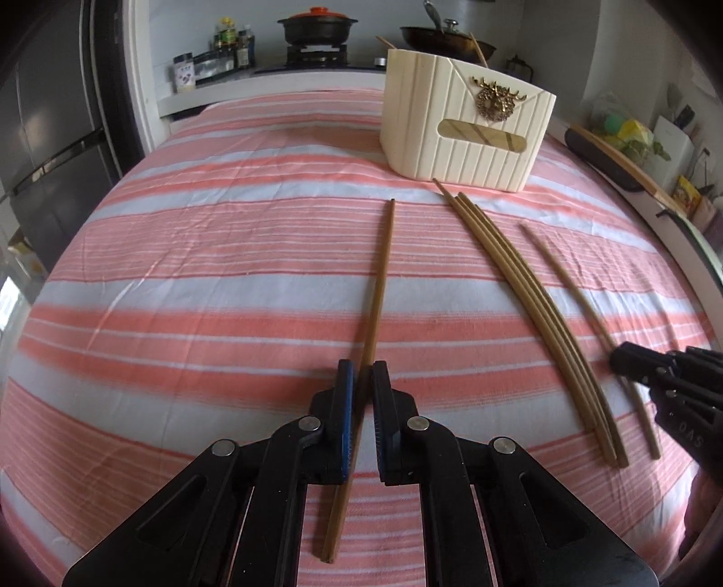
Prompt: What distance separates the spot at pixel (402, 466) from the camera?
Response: about 0.065 m

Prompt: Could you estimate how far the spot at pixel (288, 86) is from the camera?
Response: about 0.481 m

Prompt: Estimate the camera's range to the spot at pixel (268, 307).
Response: about 0.146 m

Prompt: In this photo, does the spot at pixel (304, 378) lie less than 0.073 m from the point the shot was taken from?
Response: no

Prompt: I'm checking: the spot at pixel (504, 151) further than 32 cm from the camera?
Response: no

